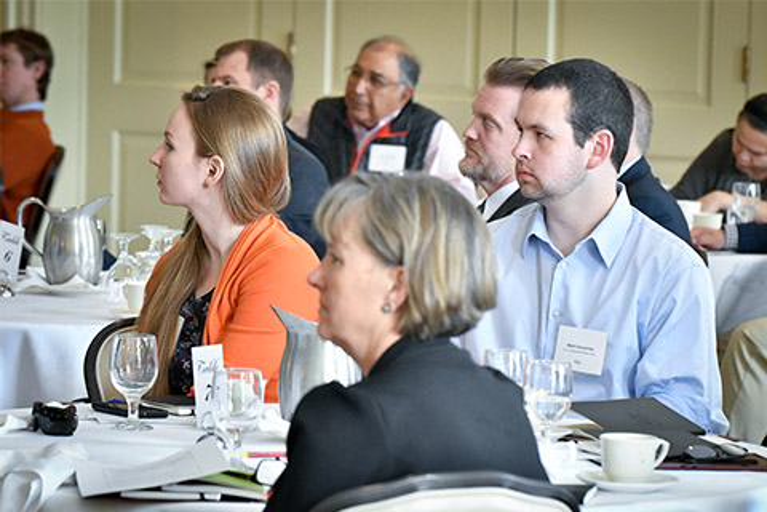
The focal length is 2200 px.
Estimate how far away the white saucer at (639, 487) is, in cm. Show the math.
Endpoints: (579, 479), (678, 480)
Actual size ≈ 14.5 cm
Apparent size = sqrt((678 - 579)^2 + (480 - 479)^2) = 99 px
Distance from the camera = focal length * actual size / apparent size = 2200 * 14.5 / 99 = 322.2 cm
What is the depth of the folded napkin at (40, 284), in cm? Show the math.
Endpoints: (13, 288), (100, 288)
Actual size ≈ 29.1 cm
Apparent size = 100 - 13 = 87 px
Distance from the camera = focal length * actual size / apparent size = 2200 * 29.1 / 87 = 735.9 cm
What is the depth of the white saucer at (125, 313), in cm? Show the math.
Endpoints: (108, 313), (139, 313)
Actual size ≈ 9.0 cm
Apparent size = 139 - 108 = 31 px
Distance from the camera = focal length * actual size / apparent size = 2200 * 9.0 / 31 = 638.7 cm
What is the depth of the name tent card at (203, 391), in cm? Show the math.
Endpoints: (206, 345), (210, 429)
Actual size ≈ 15.0 cm
Apparent size = sqrt((210 - 206)^2 + (429 - 345)^2) = 84 px
Distance from the camera = focal length * actual size / apparent size = 2200 * 15.0 / 84 = 392.9 cm
